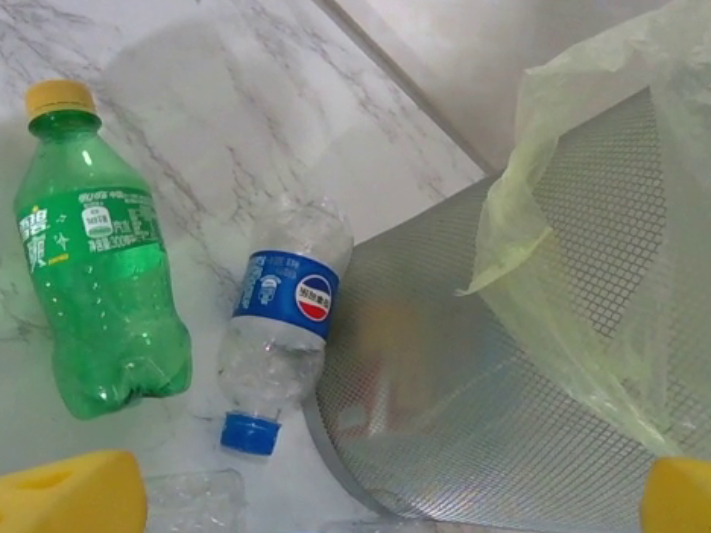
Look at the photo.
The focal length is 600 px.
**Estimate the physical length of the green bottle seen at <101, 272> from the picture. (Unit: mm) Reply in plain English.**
I'd guess 158 mm.

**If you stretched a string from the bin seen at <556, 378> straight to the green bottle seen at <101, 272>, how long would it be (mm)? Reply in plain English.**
Straight line: 202 mm.

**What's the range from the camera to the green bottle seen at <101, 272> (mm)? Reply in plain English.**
Estimated at 261 mm.

